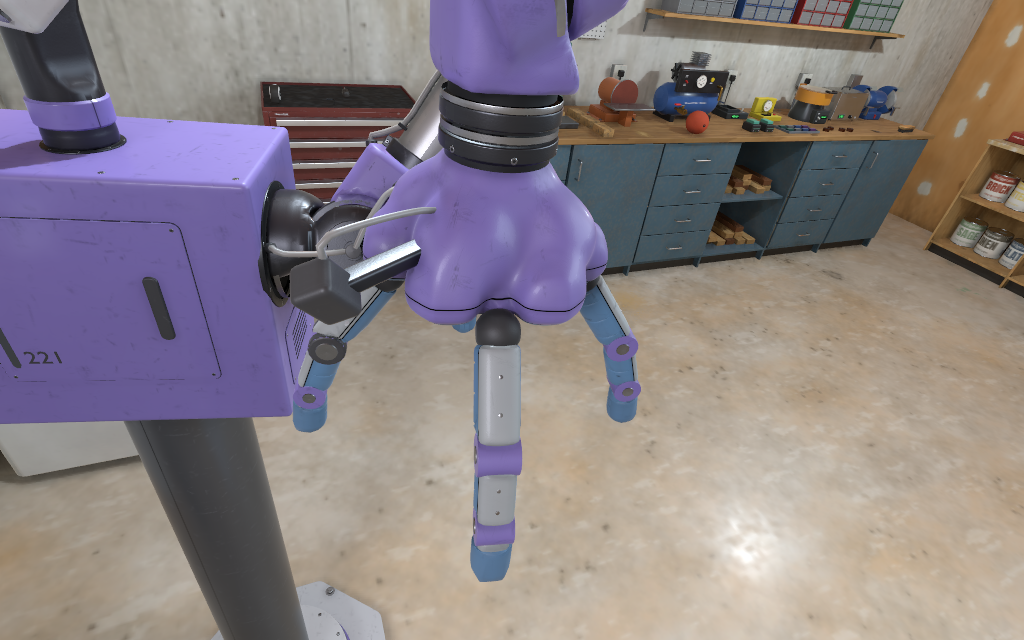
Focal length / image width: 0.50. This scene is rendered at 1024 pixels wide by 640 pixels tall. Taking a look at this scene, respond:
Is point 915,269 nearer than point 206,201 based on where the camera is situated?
No

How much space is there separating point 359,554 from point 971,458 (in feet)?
8.538

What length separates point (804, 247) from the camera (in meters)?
3.908

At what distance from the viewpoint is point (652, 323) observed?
292.0cm

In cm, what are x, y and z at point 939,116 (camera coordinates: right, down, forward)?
(358.0, -170.4, 438.0)

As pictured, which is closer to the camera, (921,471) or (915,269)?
(921,471)

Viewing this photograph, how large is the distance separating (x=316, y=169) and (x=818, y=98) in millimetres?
3161

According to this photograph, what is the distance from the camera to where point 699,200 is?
124.70 inches

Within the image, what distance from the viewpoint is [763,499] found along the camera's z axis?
200.9cm

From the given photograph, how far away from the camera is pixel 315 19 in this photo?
96.80 inches

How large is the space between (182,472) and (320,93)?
223.0 centimetres

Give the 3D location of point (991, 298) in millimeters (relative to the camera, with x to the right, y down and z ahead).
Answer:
(3322, -149, 3624)

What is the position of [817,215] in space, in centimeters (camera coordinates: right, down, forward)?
(213.9, -73.2, 366.1)

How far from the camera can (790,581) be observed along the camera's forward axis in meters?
1.744

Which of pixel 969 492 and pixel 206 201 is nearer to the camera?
pixel 206 201

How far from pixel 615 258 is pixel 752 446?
137.6cm

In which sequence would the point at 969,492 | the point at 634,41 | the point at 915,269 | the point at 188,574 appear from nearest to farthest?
the point at 188,574
the point at 969,492
the point at 634,41
the point at 915,269

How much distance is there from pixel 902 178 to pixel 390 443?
4.008 metres

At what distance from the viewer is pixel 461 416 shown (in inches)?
86.37

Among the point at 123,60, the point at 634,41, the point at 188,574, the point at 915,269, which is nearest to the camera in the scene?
the point at 188,574

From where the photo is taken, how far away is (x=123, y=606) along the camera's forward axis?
1468mm

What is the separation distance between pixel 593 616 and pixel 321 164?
2.091 meters

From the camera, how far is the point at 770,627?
63.48 inches
